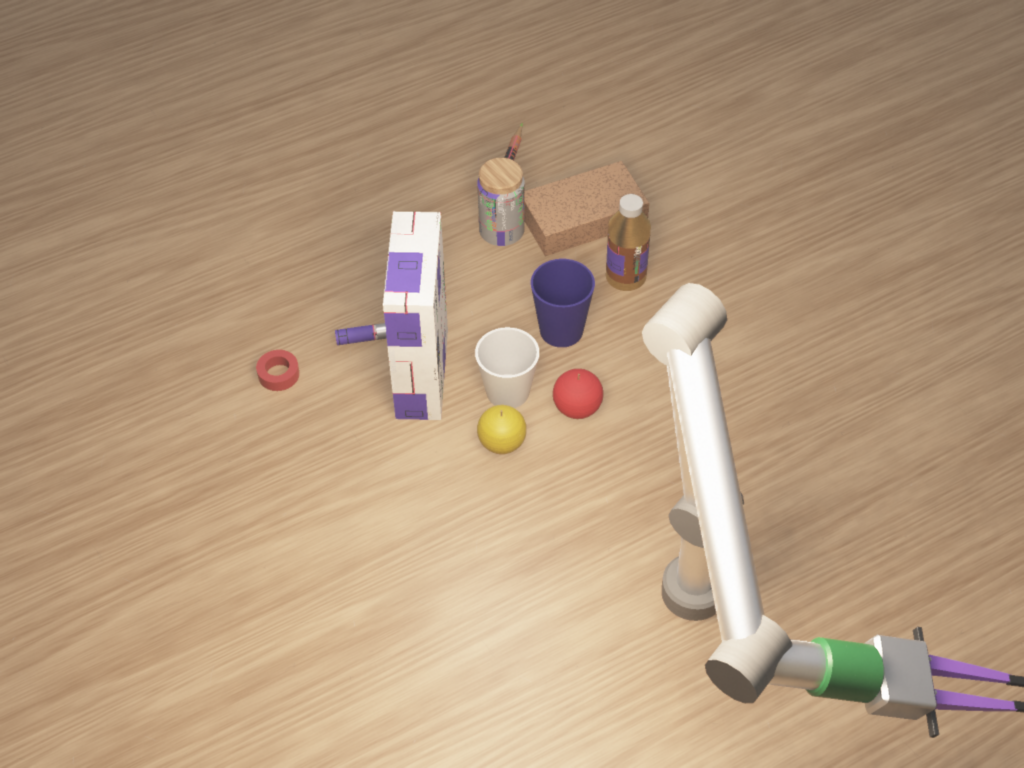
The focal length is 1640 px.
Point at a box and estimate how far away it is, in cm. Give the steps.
Position in the image: (578, 207)
Edges: (527, 226), (640, 189)
Apparent span = sqrt((640 - 527)^2 + (226 - 189)^2) = 119 px
Actual span ≈ 16.8 cm
Depth = focal length * actual span / apparent span = 1640 * 16.8 / 119 = 231.5 cm
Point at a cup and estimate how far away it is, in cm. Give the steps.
Position in the image: (562, 300)
Edges: (547, 343), (568, 259)
Apparent span = sqrt((568 - 547)^2 + (343 - 259)^2) = 87 px
Actual span ≈ 11.5 cm
Depth = focal length * actual span / apparent span = 1640 * 11.5 / 87 = 216.8 cm
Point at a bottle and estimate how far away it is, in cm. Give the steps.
Position in the image: (628, 245)
Edges: (607, 241), (649, 243)
Apparent span = sqrt((649 - 607)^2 + (243 - 241)^2) = 42 px
Actual span ≈ 5.6 cm
Depth = focal length * actual span / apparent span = 1640 * 5.6 / 42 = 218.7 cm
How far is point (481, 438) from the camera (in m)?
2.057
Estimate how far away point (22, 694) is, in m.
1.884
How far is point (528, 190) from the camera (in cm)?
230.6
